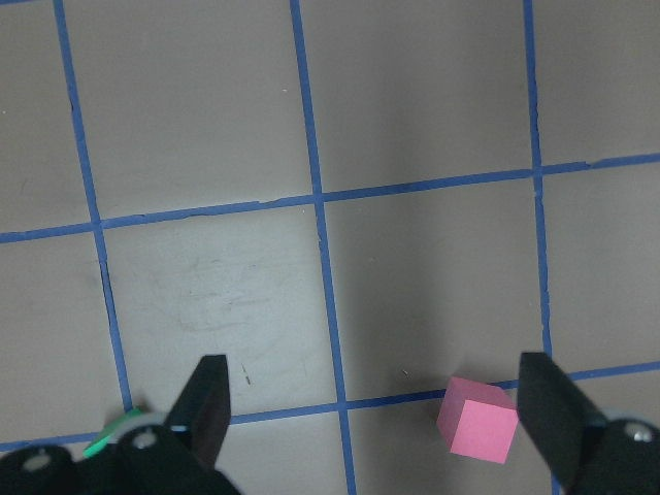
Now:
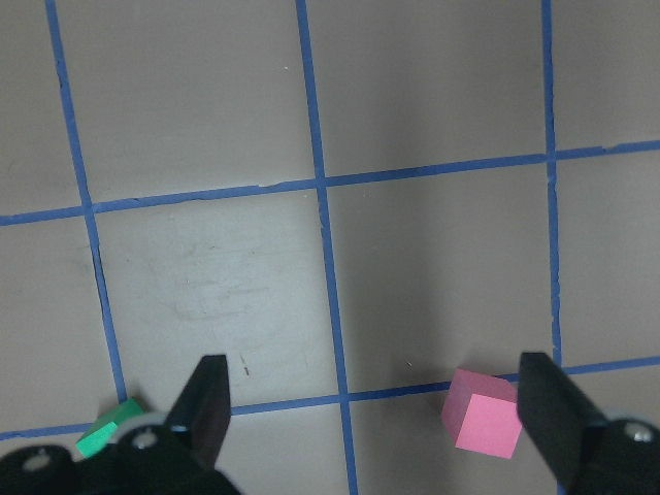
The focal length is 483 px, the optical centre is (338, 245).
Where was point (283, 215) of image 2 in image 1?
[282, 229]
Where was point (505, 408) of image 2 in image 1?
[498, 415]
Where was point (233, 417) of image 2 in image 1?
[235, 424]
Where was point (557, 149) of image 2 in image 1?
[543, 164]
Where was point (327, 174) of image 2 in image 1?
[324, 190]
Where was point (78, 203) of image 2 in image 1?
[87, 220]
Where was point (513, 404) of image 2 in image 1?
[505, 410]
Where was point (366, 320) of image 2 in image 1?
[363, 329]
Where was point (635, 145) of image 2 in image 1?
[618, 160]
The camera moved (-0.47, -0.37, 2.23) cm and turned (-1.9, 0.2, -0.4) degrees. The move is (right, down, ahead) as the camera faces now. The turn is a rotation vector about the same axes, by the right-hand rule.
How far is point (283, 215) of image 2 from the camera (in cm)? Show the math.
In image 1: (282, 229)
Lens distortion: small
Without the rotation = (282, 229) rotated by (1.9, -0.2, 0.4) degrees = (280, 213)
Disparity in x = 280 - 283 = -3 px, too small to triangulate
Depth by eye ≈ 49.4 cm
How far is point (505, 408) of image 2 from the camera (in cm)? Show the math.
In image 1: (498, 415)
Lens distortion: small
Without the rotation = (498, 415) rotated by (1.9, -0.2, 0.4) degrees = (493, 398)
Disparity in x = 493 - 505 = -12 px
Pixels from centre = 493 - 338 = 155 px
Depth = (focal length × move right - pixels from centre × move ahead) / disparity = (483 × (-0.47) - 155 × 2.23) / (-12) = (-227.01 - 345.65) / (-12) = -572.66 / (-12) = 47.7 cm
